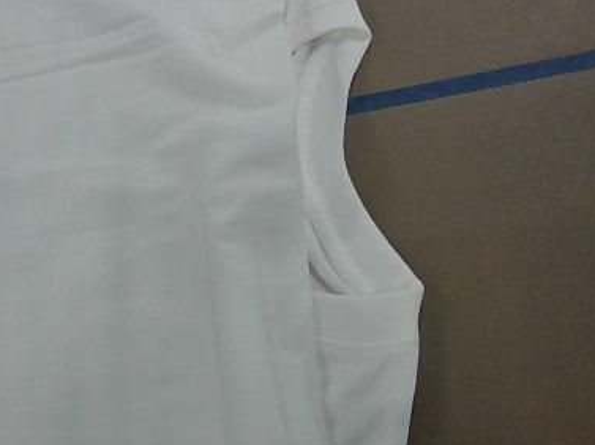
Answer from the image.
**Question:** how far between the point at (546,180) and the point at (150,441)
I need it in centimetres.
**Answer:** It's about 21.5 centimetres.

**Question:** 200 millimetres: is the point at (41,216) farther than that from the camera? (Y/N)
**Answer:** Y

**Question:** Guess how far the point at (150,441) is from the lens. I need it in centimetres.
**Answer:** It's about 33.1 centimetres away.

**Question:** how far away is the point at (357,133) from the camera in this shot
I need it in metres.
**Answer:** Somewhere near 0.369 metres.

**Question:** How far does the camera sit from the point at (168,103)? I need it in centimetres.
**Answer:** I'd estimate 39.6 centimetres.

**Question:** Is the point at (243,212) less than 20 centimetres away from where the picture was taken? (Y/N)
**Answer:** N

